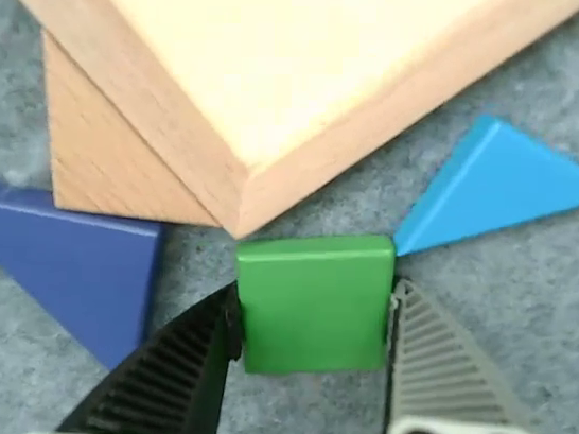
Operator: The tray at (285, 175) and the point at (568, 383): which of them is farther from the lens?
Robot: The point at (568, 383).
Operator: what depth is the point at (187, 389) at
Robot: 9.0 cm.
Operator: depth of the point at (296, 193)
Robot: 9.8 cm.
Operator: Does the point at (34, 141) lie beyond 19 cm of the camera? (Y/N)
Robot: N.
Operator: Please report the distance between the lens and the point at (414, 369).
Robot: 9.0 cm.
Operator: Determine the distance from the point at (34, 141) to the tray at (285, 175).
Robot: 5.3 cm.
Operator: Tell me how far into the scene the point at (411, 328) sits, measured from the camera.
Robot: 10.1 cm.
